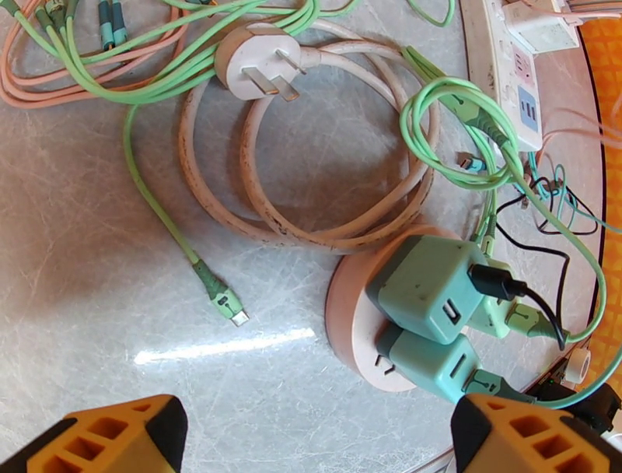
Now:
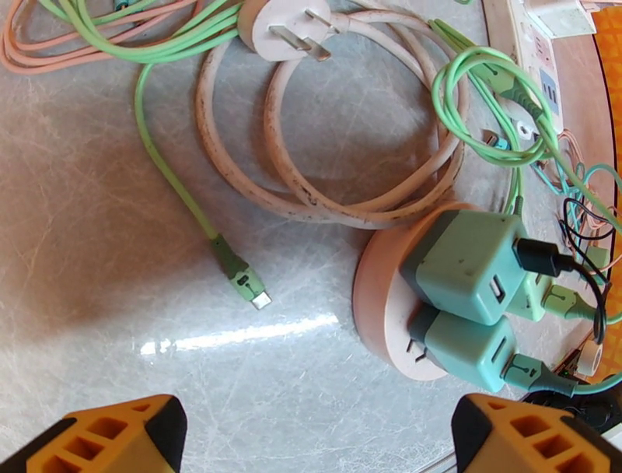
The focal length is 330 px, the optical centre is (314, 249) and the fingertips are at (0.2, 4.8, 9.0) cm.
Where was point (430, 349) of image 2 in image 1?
[395, 364]
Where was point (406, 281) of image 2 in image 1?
[371, 302]
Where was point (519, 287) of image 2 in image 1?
[477, 308]
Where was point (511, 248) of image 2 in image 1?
[466, 273]
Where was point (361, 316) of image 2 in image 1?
[333, 332]
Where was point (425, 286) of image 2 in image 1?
[386, 308]
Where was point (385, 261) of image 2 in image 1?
[351, 284]
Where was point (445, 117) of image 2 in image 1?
[413, 145]
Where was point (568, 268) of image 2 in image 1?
[520, 293]
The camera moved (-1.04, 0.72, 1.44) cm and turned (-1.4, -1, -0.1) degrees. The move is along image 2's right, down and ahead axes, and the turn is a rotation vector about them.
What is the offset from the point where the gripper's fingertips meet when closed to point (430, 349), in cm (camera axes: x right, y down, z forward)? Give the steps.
Match in image 1: (395, 364)
Lens distortion: too large to triangulate
Depth ≈ 13.8 cm
Right of the camera ≈ 5.3 cm
Down from the camera ≈ 4.5 cm
Offset = (right, down, depth) − fingertips = (5.3, 4.5, 13.8) − (0.2, 4.8, 9.0) = (5.1, -0.3, 4.8) cm
Between the fingers? no
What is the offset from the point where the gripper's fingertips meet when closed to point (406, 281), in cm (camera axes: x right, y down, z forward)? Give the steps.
Match in image 1: (371, 302)
Lens distortion: small
Corrected for the turn = (371, 302) rotated by (1.4, 1, 0.1) degrees = (377, 294)
Disparity in x = 377 − 406 = -29 px
Pixels from centre = 377 − 314 = 63 px
Depth = (focal length × move right − pixels from centre × move ahead) ÷ disparity = (330 × (-1.04) − 63 × 1.44) ÷ (-29) = (-343.2 − 90.72) ÷ (-29) = -433.92 ÷ (-29) = 15.0 cm
Right of the camera = (x − centre x) × depth ÷ focal length = (406 − 314) × 15.0 ÷ 330 = 4.2 cm
Down from the camera = (y − centre y) × depth ÷ focal length = (281 − 249) × 15.0 ÷ 330 = 1.5 cm
Offset = (right, down, depth) − fingertips = (4.2, 1.5, 15.0) − (0.2, 4.8, 9.0) = (4.0, -3.3, 6.0) cm
Between the fingers? no
